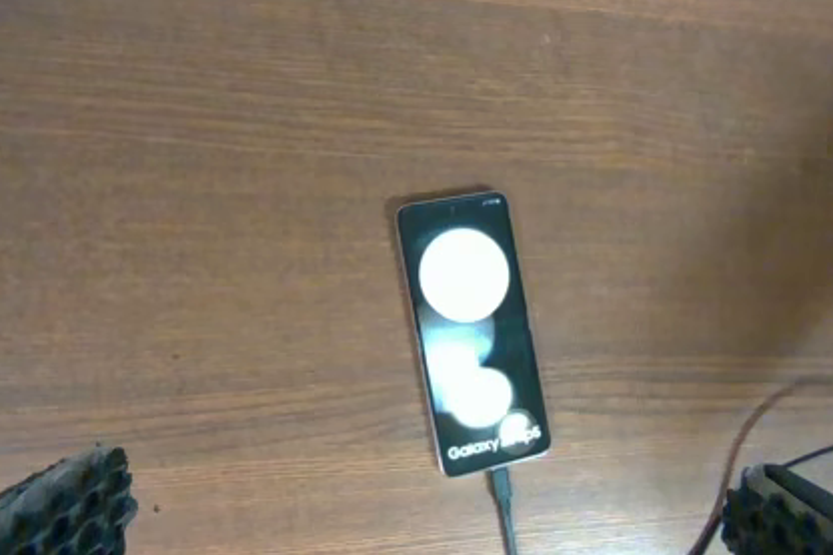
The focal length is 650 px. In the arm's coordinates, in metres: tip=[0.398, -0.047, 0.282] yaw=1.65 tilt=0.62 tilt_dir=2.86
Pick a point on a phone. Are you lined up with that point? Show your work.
Phone: pixel (485, 395)
Where the gripper would land if lowered straight down: (320, 377)
Gap right in the image ≈ 0.099 m
Gap up in the image ≈ -0.012 m
Image right, in the arm's axes = (cos(yaw), sin(yaw)) = (cos(1.65), sin(1.65)) = (-0.079, 0.997)
Image up, in the arm's axes = (-sin(yaw), cos(yaw)) = (-0.997, -0.079)
Move = gap right × image right + gap up × image up = 0.099 × (-0.079, 0.997) + (-0.012) × (-0.997, -0.079) = (0.004, 0.100) m
Target = tip + move = (0.398, -0.047) + (0.004, 0.100) = (0.402, 0.053) m
Distance to move = √(0.004² + 0.100²) = 0.100 m
Lined up (within 0.02 m)? 0.100 ≥ 0.02, so no
